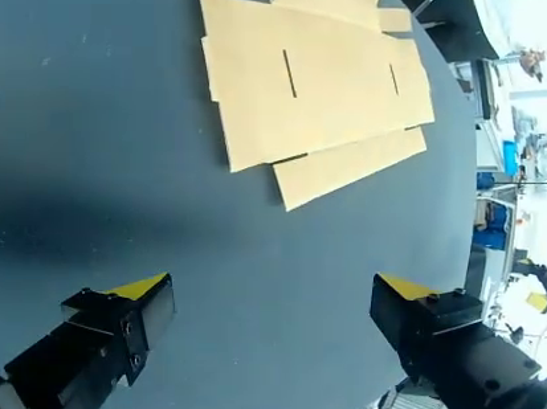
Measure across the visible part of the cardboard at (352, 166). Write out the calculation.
True size ~ 3.8 cm
Endpoints: (346, 144), (357, 181)
Size in pixels = sqrt((357 - 346)**2 + (181 - 144)**2) = 39 px
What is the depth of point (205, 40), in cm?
15.9
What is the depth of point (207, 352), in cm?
17.5
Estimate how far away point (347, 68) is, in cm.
27.3
